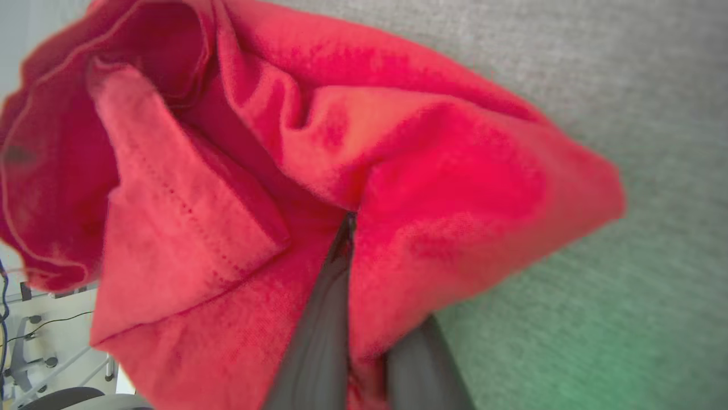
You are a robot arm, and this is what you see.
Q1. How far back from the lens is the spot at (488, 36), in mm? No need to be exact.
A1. 60 mm

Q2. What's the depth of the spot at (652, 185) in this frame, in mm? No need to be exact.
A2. 51 mm

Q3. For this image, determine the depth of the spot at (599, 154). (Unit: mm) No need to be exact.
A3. 54 mm

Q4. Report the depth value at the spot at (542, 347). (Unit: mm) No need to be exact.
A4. 65 mm

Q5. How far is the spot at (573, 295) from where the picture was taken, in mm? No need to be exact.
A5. 61 mm

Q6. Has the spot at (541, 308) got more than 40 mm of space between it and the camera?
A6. Yep

